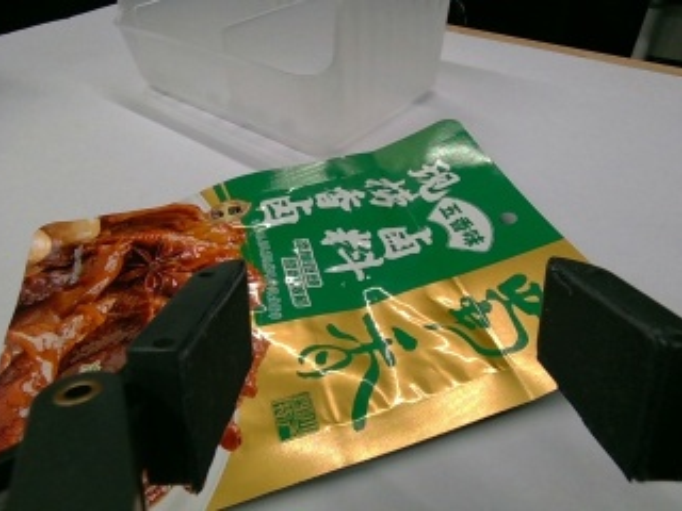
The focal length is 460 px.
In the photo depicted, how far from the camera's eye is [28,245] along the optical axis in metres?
0.241

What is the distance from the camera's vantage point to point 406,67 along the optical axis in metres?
0.293

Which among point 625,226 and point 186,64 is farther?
point 186,64

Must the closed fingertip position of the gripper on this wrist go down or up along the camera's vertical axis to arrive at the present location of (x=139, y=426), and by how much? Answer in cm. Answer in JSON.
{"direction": "down", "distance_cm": 1.8}

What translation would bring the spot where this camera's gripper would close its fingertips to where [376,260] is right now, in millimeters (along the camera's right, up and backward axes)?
(3, 4, -89)

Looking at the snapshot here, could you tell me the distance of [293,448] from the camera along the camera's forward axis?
0.480 ft

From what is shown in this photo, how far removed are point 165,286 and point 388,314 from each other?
9.2 centimetres

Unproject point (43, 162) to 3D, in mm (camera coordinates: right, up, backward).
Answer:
(-193, 60, -305)

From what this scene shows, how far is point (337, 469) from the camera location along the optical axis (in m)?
0.142

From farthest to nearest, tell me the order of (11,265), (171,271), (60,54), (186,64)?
(60,54) → (186,64) → (11,265) → (171,271)

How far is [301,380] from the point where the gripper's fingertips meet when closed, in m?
0.066

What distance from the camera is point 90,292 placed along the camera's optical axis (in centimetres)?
19.5

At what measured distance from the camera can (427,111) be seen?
32.0 centimetres

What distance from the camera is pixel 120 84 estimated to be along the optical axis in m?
0.396

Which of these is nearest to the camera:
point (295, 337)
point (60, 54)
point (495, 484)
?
point (495, 484)

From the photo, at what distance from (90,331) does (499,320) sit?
0.156 m

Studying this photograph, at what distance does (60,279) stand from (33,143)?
173 millimetres

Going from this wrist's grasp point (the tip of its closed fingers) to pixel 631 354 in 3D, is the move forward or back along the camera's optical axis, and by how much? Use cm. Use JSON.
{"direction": "back", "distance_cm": 4.1}

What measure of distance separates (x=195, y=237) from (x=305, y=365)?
8.7 centimetres

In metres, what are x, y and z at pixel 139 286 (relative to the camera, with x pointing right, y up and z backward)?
(-0.083, -0.013, -0.193)

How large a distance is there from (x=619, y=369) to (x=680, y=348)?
0.012m

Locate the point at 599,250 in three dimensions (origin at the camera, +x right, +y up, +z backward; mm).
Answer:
(121, 3, -211)

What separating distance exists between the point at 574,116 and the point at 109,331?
0.302 meters

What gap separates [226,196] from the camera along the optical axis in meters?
0.236

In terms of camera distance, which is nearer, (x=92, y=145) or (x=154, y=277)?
(x=154, y=277)

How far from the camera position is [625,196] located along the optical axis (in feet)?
0.784

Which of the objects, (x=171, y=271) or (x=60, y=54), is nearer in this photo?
(x=171, y=271)
